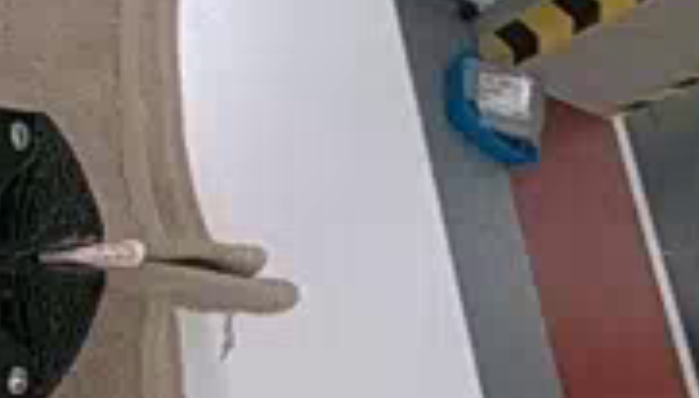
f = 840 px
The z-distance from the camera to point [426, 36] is 86.8 inches.
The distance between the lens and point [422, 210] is 17.6 inches.
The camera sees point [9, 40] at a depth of 11.6 inches.
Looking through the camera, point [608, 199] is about 108.6 inches away.
